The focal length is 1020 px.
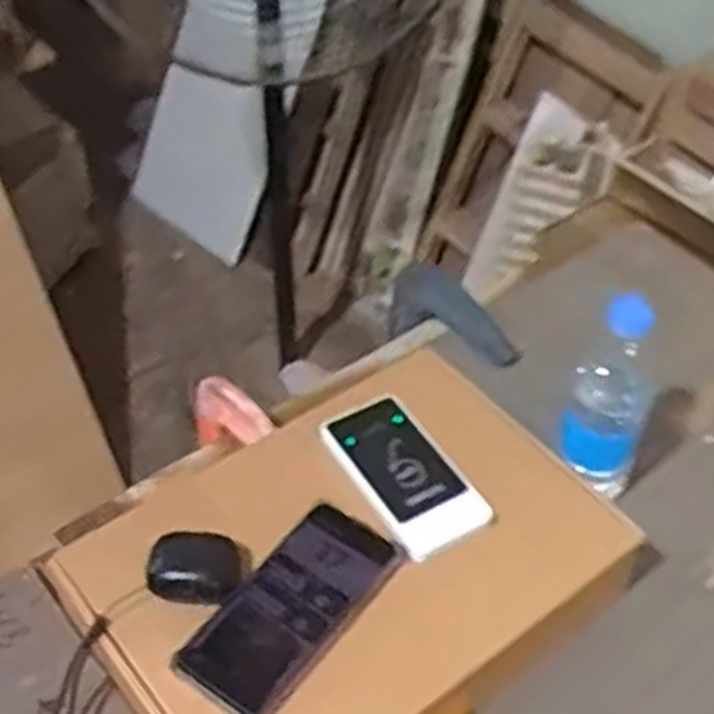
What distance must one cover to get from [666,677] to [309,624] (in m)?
0.277

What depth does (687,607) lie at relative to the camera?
79.4 cm

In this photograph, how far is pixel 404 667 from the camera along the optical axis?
0.670 metres

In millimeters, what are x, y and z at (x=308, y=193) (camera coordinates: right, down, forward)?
(-94, -318, 2019)

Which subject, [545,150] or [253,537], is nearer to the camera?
[253,537]

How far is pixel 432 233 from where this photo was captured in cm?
196.0

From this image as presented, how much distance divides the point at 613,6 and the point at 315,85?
53.3cm

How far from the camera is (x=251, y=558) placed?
0.716 metres

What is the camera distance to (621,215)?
117.5 cm

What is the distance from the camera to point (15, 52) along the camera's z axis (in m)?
1.903

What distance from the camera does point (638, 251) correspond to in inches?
41.71

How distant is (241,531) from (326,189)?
135.6 centimetres

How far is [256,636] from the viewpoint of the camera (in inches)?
26.70

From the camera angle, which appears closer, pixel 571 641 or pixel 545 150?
pixel 571 641

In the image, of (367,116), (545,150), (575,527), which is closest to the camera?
(575,527)

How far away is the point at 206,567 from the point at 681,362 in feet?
1.691

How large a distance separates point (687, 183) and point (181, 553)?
29.70 inches

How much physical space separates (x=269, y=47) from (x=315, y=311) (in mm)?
834

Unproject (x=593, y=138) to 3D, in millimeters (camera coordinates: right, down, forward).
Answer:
(365, -339, 1574)

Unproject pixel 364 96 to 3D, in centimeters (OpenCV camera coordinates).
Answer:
(1.4, -48.4, 192.2)

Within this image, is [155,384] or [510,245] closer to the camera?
[510,245]

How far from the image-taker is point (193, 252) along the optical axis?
80.76 inches

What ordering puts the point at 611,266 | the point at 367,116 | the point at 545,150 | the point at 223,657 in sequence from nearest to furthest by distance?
the point at 223,657 → the point at 611,266 → the point at 545,150 → the point at 367,116
